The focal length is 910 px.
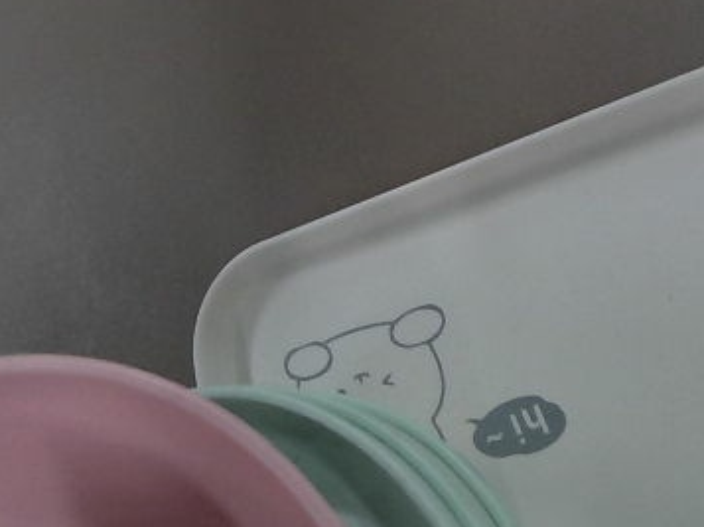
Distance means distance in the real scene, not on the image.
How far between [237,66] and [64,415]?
0.20 metres

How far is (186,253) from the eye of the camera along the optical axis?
343 mm

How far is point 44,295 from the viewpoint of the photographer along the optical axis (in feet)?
1.23

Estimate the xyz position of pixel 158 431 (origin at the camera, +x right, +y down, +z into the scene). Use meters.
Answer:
(-0.039, 0.034, 0.185)

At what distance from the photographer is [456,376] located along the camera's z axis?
28.0 cm

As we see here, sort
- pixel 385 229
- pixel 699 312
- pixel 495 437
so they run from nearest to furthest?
1. pixel 699 312
2. pixel 495 437
3. pixel 385 229

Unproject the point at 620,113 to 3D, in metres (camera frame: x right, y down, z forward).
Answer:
(0.077, -0.043, 0.265)

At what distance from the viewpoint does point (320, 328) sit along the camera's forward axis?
1.005 feet

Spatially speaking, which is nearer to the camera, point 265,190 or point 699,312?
point 699,312

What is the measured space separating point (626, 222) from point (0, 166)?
277mm

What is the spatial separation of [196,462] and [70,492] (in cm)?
2.9

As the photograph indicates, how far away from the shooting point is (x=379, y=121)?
0.31 meters

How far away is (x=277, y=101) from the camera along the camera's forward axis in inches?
13.21

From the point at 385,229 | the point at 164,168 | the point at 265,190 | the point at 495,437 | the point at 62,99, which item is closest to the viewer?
the point at 495,437

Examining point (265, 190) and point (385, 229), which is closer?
point (385, 229)

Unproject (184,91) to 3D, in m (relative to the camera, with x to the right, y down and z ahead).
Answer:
(-0.066, -0.068, 0.359)

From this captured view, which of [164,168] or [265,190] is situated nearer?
[265,190]

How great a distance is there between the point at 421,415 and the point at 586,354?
5.4 cm

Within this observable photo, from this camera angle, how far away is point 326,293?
0.31 m

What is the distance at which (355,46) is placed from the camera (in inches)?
12.72

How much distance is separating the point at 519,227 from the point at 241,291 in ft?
0.33

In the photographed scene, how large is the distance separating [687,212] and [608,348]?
0.144ft

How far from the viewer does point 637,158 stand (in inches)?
10.46
